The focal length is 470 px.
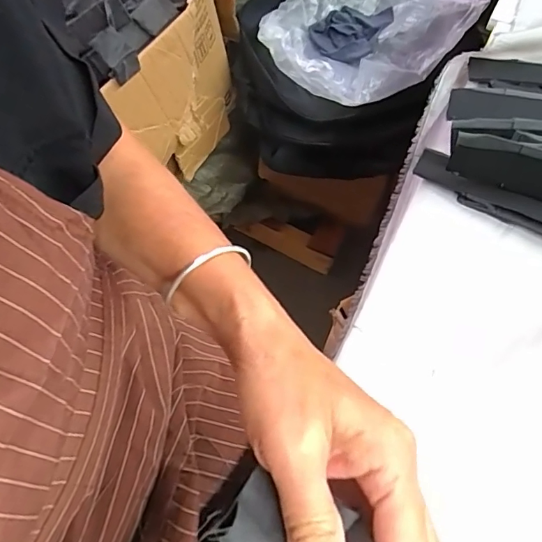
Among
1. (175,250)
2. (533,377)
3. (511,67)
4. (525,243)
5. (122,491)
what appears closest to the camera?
(175,250)

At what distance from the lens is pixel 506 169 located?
39.4cm

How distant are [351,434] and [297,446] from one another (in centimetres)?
2.3

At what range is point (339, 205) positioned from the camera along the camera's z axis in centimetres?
110.4

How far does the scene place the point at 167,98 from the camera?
2.554ft

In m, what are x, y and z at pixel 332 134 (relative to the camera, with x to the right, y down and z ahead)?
(0.115, -0.257, 0.843)

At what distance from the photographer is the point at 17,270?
0.194m

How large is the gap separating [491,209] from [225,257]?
0.890ft

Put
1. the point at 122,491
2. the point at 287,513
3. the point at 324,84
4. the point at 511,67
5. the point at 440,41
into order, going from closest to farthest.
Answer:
the point at 287,513
the point at 122,491
the point at 511,67
the point at 324,84
the point at 440,41

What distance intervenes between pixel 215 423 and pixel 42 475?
16.9 cm

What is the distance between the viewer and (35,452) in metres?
0.228

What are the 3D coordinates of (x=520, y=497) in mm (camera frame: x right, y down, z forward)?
(161, 143, 319)

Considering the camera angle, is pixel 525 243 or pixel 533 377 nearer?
pixel 533 377

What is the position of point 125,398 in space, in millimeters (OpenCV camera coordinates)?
(-95, 82, 331)

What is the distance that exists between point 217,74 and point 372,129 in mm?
336

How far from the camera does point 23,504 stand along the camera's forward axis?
0.735 ft

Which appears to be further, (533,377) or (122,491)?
(533,377)

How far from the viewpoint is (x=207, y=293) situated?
24.9 centimetres

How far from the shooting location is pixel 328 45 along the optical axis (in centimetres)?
91.0

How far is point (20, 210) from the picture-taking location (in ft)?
0.650

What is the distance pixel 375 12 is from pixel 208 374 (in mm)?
885

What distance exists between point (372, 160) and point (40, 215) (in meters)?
0.764
